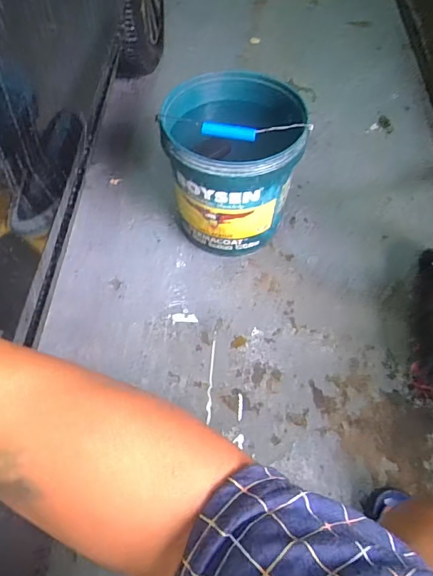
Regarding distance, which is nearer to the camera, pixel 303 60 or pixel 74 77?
pixel 74 77

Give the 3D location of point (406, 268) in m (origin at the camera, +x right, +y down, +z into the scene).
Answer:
(0.459, -0.047, 1.081)

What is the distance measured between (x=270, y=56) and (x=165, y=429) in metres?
1.789

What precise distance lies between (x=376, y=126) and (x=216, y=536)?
1506 millimetres

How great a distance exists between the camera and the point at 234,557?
0.211 m

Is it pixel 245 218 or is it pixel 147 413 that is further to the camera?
pixel 245 218

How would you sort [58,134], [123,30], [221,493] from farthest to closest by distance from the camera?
[123,30]
[58,134]
[221,493]

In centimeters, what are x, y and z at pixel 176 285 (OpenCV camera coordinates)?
(-9.6, -0.6, 107.1)

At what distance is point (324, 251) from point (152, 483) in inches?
39.27

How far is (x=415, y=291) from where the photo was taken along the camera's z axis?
1011 mm

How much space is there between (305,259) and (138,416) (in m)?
0.944

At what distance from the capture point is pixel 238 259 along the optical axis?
1.115 m

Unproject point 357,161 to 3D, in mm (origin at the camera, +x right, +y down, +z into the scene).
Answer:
(432, -389, 1374)

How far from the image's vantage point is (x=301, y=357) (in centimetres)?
95.7

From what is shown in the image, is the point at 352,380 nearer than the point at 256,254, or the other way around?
the point at 352,380

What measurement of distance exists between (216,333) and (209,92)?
542mm

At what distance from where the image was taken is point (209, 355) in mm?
967

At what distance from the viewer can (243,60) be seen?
1650mm

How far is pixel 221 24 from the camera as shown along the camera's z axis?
1914mm

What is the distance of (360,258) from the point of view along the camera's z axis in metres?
1.134

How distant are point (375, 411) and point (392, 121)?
1.026 metres

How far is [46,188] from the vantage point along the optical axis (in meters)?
0.636

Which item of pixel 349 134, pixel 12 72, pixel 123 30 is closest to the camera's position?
pixel 12 72
